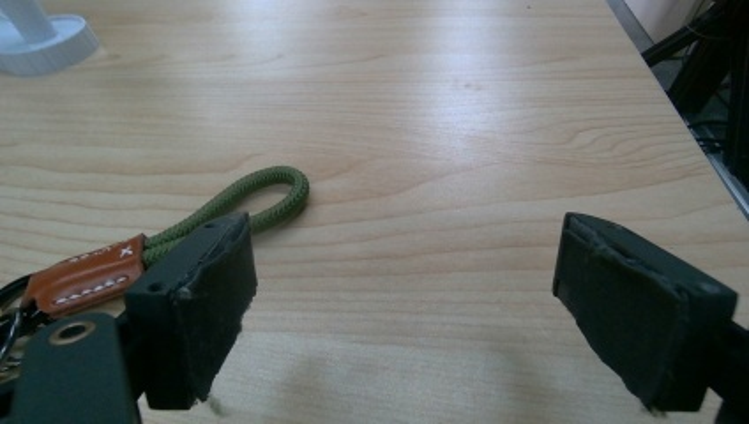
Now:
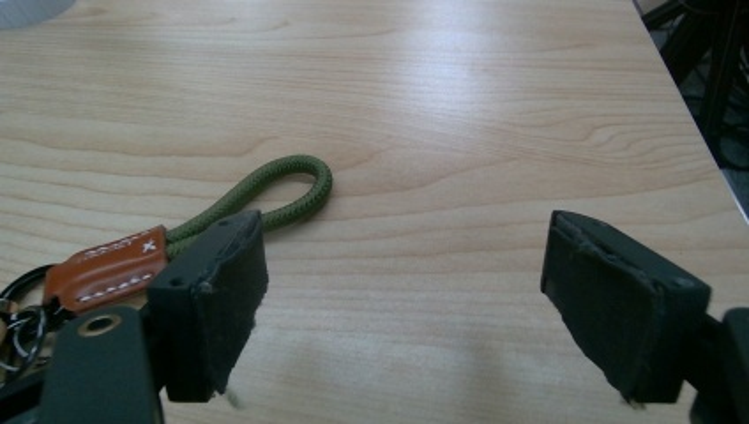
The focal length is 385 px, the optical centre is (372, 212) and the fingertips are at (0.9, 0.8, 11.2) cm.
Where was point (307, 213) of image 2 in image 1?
[283, 221]
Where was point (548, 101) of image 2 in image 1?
[531, 109]
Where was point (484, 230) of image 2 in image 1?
[461, 231]
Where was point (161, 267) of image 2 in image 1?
[138, 271]
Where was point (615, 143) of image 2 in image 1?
[599, 145]
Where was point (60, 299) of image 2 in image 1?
[38, 302]
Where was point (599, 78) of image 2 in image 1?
[583, 86]
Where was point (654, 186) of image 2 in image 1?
[641, 183]
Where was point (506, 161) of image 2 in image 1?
[485, 166]
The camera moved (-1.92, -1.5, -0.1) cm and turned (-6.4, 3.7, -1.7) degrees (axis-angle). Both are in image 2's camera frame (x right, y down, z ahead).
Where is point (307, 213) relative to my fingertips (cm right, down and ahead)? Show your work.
Match in image 1: (283, 221)
Lens distortion: small
With the camera's turn undone = (283, 221) rotated by (6.4, -3.7, 1.7) degrees = (256, 175)
Disparity in x = 256 - 307 = -51 px
Pixels from centre = 256 - 372 = -116 px
Depth = (focal length × move right - pixels from centre × move ahead) / disparity = (385 × (-1.92) - (-116) × (-0.1)) / (-51) = (-739.2 - 11.6) / (-51) = -750.8 / (-51) = 14.7 cm
Right of the camera = (x - centre x) × depth / focal length = (307 - 372) × 14.7 / 385 = -2.5 cm
Down from the camera = (y - centre y) × depth / focal length = (213 - 212) × 14.7 / 385 = 0.0 cm
From the fingertips = (right, down, depth) - fingertips = (-2.5, 0.0, 14.7) - (0.9, 0.8, 11.2) = (-3.4, -0.8, 3.5) cm
If I closed now, would that point be between the fingertips? no
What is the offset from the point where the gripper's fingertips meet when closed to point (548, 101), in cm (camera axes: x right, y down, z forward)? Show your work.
Match in image 1: (531, 109)
Lens distortion: small
With the camera's turn undone = (531, 109) rotated by (6.4, -3.7, 1.7) degrees = (511, 69)
Disparity in x = 511 - 548 = -37 px
Pixels from centre = 511 - 372 = 139 px
Depth = (focal length × move right - pixels from centre × move ahead) / disparity = (385 × (-1.92) - 139 × (-0.1)) / (-37) = (-739.2 - (-13.9)) / (-37) = -725.3 / (-37) = 19.6 cm
Right of the camera = (x - centre x) × depth / focal length = (548 - 372) × 19.6 / 385 = 9.0 cm
Down from the camera = (y - centre y) × depth / focal length = (101 - 212) × 19.6 / 385 = -5.7 cm
From the fingertips = (right, down, depth) - fingertips = (9.0, -5.7, 19.6) - (0.9, 0.8, 11.2) = (8.1, -6.5, 8.4) cm
If I closed now, would that point be between the fingertips? no
